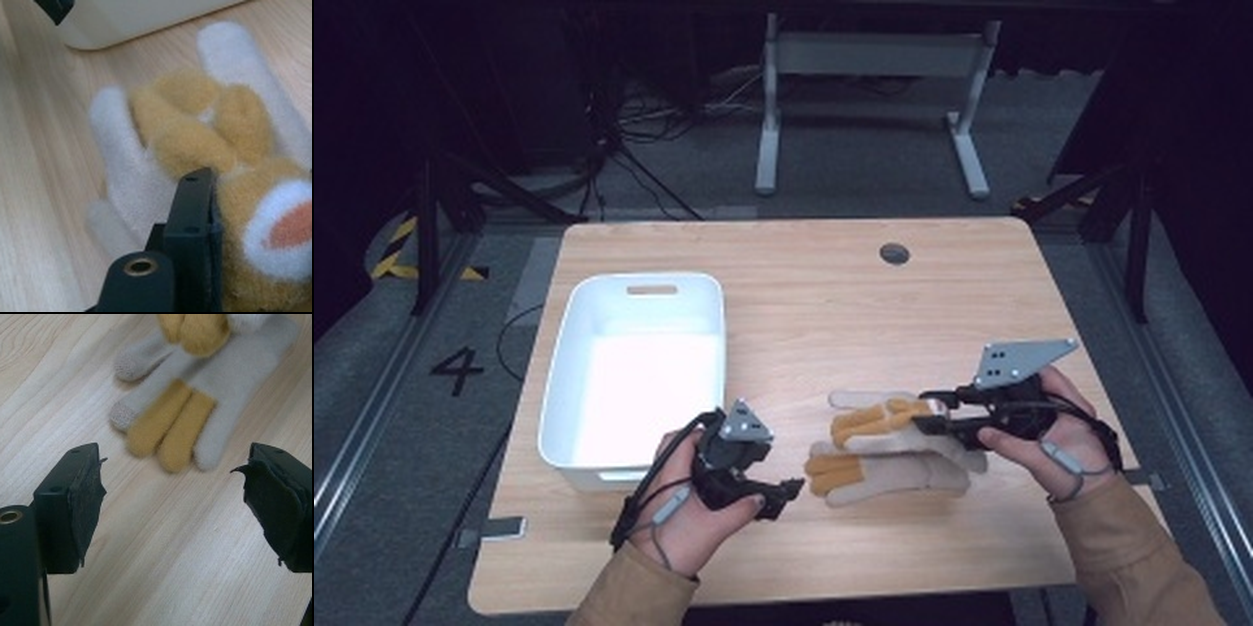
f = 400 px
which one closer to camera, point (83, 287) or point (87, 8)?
point (83, 287)
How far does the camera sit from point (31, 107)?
30.7 cm
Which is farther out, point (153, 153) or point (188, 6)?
point (188, 6)
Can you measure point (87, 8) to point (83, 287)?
19.4 cm
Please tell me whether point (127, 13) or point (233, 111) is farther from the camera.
point (127, 13)
